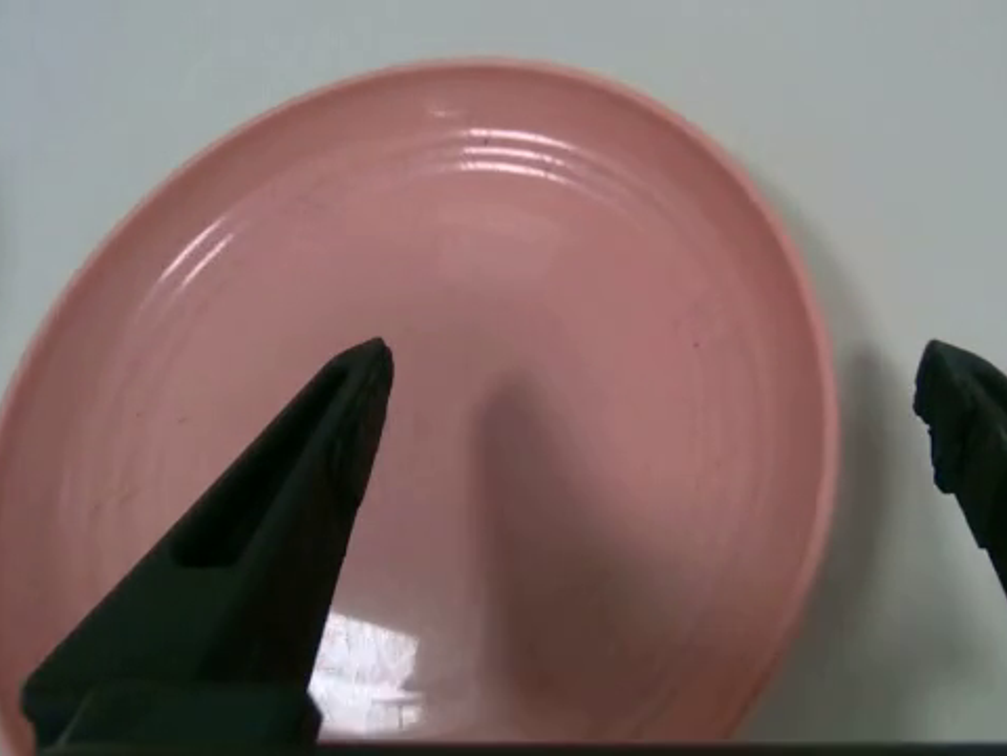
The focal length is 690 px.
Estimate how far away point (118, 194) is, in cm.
18.8
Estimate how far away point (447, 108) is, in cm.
15.7
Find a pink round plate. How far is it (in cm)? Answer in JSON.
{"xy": [477, 211], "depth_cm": 15.6}
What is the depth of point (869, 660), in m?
0.12
